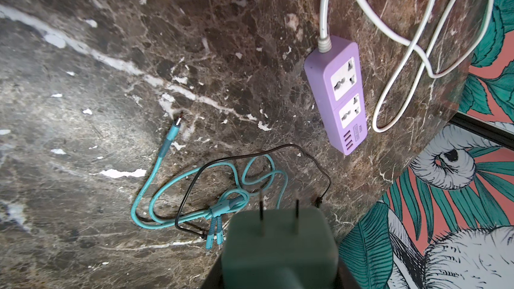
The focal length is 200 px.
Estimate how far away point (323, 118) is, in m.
0.272
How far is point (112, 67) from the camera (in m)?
0.133
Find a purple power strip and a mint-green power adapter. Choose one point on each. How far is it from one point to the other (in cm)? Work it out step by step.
Purple power strip: at (333, 67), depth ≈ 20.2 cm
Mint-green power adapter: at (280, 257), depth ≈ 6.7 cm
Offset across the image ≈ 12.0 cm
Depth offset = 20.2 − 6.7 = 13.5 cm
Total distance = √(offset across the image² + depth offset²) = √(12.0² + 13.5²) = 18.1 cm
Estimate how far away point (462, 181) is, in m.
0.629
